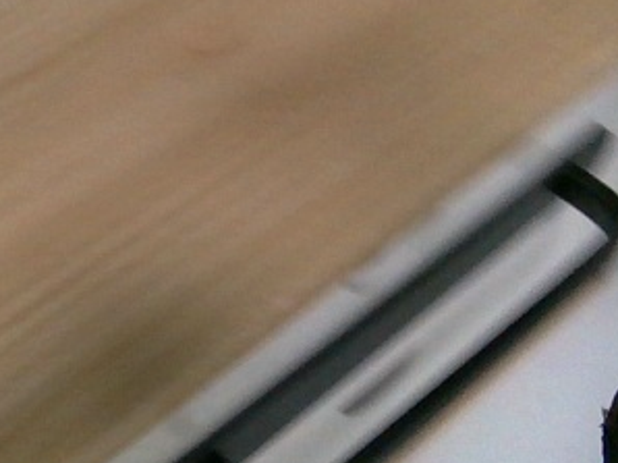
Between the surface at <104, 364> and the surface at <616, 5>, the object deeper in the scene is the surface at <616, 5>.
In this image, the depth of the surface at <137, 339> is roughly 0.214 m.
When the surface at <339, 314> and the surface at <397, 11> are compared by distance to the camera, the closer is the surface at <339, 314>.
Looking at the surface at <86, 368> and the surface at <567, 44>, the one further back is the surface at <567, 44>.
The surface at <137, 339> and the surface at <104, 364> sit about 0.011 m from each other.
